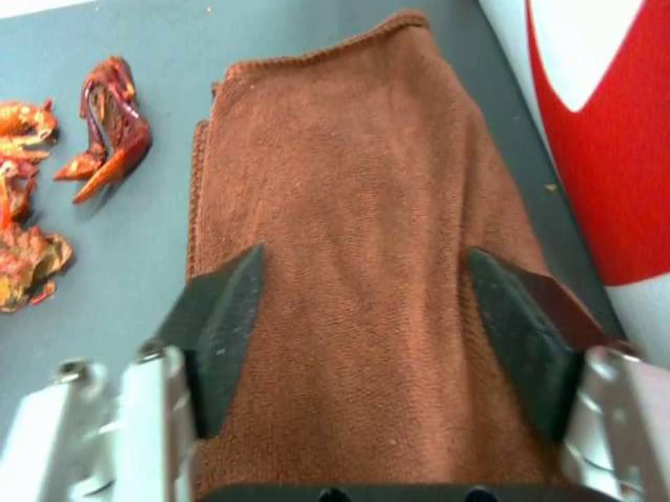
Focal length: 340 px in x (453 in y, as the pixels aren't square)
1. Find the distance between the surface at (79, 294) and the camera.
Maybe 6.0 in.
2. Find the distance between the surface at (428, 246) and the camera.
Maybe 4.8 in.
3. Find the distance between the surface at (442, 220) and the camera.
Maybe 5.0 in.
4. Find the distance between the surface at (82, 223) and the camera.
Maybe 7.0 in.
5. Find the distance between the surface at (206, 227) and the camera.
Maybe 5.6 in.
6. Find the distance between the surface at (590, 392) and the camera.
Maybe 2.9 in.
